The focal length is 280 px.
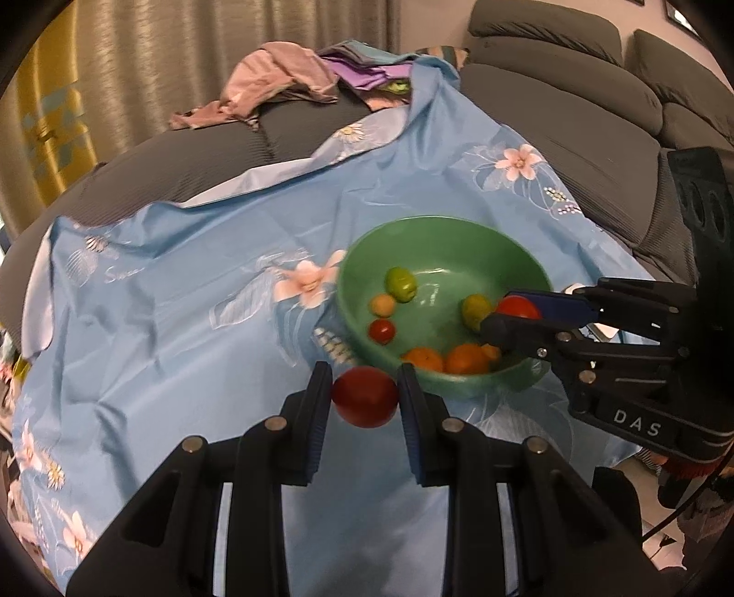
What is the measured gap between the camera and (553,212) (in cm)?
47.0

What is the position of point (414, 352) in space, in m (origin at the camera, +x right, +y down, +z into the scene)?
(0.041, 0.046, 0.243)

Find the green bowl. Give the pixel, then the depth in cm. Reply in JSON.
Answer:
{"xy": [367, 243], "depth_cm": 29.0}

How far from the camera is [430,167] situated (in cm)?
60.8

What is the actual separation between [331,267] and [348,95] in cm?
52.8

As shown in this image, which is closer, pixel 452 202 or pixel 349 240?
pixel 349 240

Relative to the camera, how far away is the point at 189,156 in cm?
41.7

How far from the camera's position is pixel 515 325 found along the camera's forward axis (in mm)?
121

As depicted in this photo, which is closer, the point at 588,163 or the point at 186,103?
the point at 588,163

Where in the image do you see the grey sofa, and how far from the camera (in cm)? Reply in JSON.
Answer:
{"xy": [573, 114], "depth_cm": 48.5}

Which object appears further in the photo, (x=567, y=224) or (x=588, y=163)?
(x=588, y=163)

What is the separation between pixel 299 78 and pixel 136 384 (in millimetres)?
617

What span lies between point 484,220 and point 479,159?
0.828ft

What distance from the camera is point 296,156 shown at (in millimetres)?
538

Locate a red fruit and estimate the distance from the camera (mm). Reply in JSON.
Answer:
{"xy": [365, 397], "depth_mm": 110}

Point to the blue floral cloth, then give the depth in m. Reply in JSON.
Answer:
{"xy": [183, 321], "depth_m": 0.288}

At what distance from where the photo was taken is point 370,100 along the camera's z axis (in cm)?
58.3

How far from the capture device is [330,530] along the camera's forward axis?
6.50 inches

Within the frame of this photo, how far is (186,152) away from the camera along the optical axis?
1.356 ft

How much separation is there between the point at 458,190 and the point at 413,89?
0.877 feet

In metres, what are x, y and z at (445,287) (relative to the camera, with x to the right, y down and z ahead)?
(0.094, -0.016, 0.333)
